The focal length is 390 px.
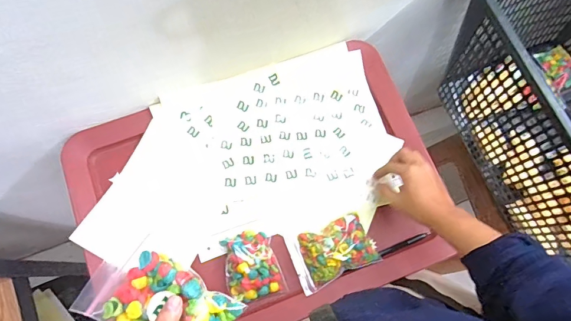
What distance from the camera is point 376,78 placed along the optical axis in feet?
2.042

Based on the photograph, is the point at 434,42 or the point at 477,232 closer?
the point at 477,232

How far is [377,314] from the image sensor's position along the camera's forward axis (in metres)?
0.363

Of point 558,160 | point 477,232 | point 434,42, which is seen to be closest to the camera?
point 477,232

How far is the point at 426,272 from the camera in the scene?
53.6 centimetres

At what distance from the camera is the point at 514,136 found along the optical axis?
0.598 m

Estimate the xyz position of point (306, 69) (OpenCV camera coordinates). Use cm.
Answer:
(3.4, -14.6, 62.2)

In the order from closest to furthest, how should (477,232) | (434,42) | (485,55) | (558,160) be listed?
(477,232) → (558,160) → (485,55) → (434,42)

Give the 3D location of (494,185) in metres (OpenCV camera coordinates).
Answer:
(0.422, 0.051, 0.780)

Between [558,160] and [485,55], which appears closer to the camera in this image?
[558,160]

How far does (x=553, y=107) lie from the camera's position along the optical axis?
18.88 inches

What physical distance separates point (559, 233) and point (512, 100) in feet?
0.706

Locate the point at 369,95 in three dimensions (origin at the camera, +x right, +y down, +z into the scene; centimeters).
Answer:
(13.7, -10.6, 62.8)

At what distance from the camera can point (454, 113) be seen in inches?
31.10

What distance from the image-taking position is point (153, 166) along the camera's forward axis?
0.593 meters

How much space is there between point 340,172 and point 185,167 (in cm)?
23.8

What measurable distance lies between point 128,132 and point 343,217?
357mm

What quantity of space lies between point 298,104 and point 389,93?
0.144 m

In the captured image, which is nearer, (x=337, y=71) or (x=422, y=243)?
(x=422, y=243)

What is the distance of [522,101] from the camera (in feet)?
1.794

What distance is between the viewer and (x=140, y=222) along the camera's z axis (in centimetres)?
55.7

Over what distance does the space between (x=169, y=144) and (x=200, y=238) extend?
0.511ft

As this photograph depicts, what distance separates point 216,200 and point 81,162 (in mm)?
212
